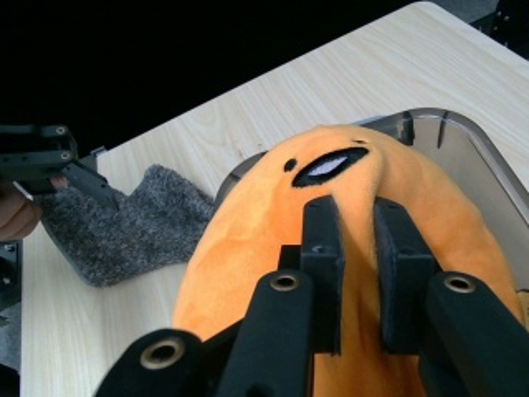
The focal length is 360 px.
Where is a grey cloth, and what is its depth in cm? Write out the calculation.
Pixel: (119, 243)
Edges: (121, 192), (146, 272)
Size in the image = √((146 - 121)² + (272 - 192)²) = 84 px
True size ≈ 8.0 cm
Distance from the camera = focal length · true size / size in the image = 360 · 8.0 / 84 = 34.3 cm
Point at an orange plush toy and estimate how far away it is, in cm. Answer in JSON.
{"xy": [233, 255], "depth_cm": 9.9}
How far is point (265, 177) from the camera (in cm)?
12.3
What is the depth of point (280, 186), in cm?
11.5
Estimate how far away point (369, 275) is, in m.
0.09
